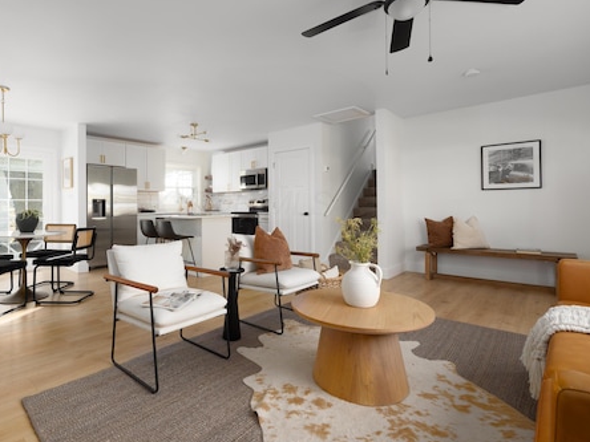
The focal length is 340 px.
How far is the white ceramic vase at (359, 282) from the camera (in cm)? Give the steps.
Opposite edges: (362, 262), (362, 308)
Actual size: about 27.8 cm
Size in the image = 308 - 262 = 46 px
Distance from the camera = focal length * actual size / size in the image = 340 * 27.8 / 46 = 205.5 cm
